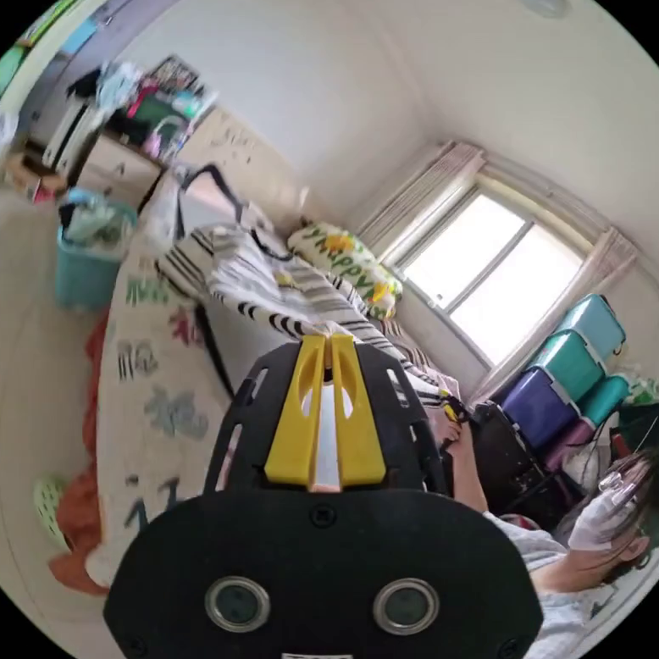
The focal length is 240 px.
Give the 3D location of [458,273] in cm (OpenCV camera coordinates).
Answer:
(129.6, -56.5, 214.1)

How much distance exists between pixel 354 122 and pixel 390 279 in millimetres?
1736

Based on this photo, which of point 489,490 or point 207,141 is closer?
point 489,490

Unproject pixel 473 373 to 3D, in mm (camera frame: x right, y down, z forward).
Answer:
(1166, 355, 1707)

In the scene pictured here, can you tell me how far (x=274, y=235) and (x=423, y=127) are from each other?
7.693 feet

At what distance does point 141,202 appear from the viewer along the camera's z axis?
3.809 ft

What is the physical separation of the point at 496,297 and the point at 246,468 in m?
2.43

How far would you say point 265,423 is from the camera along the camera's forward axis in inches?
2.94

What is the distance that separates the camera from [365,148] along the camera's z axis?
85.51 inches

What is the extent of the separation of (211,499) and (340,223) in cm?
301.4

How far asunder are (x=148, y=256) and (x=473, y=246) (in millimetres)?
2637

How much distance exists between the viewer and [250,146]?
165.4cm

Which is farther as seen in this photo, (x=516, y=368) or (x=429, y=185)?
(x=429, y=185)

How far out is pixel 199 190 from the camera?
1205 mm

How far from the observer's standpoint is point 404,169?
2.43 m

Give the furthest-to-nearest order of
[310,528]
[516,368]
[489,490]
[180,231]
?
[516,368] → [489,490] → [180,231] → [310,528]

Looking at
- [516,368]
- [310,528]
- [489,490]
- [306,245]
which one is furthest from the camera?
[306,245]

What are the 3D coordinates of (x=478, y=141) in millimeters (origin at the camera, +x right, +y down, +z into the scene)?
(1690, -2146, 1863)

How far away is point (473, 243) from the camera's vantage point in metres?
2.12

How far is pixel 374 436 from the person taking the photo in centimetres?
7.1

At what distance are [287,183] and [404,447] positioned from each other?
255.8 centimetres

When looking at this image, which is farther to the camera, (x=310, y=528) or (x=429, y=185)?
(x=429, y=185)

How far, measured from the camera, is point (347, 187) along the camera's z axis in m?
2.47
